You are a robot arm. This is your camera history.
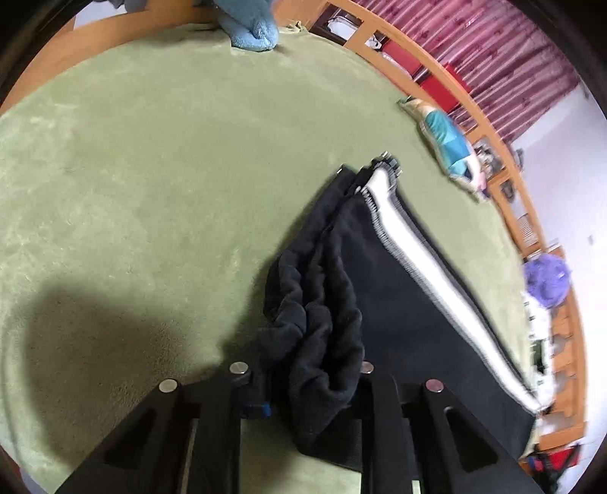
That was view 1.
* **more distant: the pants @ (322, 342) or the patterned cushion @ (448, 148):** The patterned cushion.
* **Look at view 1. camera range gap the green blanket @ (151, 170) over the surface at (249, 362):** 0.028m.
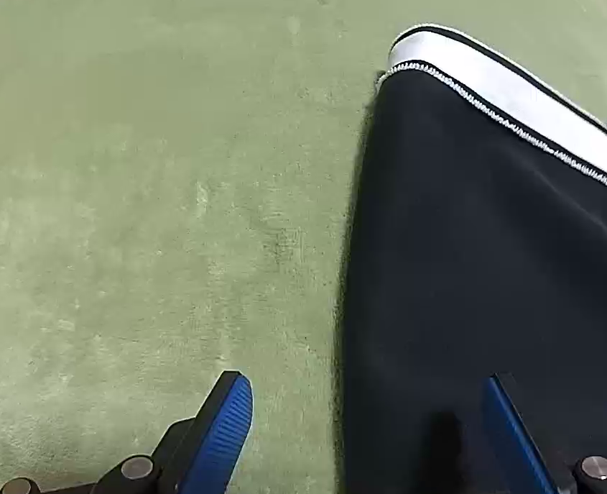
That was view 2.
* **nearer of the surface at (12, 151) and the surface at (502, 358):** The surface at (502, 358).
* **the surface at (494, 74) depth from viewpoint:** 0.234m.
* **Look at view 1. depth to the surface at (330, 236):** 0.143m.
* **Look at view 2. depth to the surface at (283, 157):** 0.225m.
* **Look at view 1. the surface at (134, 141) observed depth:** 0.116m.
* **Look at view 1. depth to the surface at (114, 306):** 0.082m.
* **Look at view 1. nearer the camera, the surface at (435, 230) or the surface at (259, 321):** The surface at (259, 321).
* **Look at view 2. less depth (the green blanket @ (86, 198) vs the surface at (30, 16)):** The green blanket @ (86, 198).
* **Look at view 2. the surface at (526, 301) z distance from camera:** 0.188m.
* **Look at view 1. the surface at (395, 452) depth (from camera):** 0.042m.
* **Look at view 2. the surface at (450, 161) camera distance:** 0.215m.
